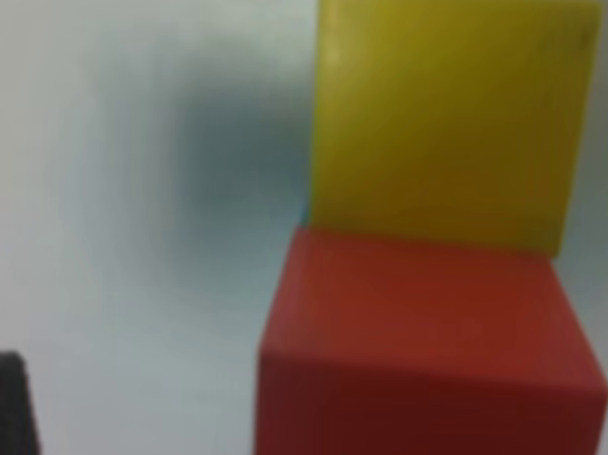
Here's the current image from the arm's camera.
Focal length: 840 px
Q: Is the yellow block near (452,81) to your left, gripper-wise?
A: no
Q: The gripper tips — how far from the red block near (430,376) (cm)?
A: 2.4
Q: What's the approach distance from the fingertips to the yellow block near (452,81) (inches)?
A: 0.8
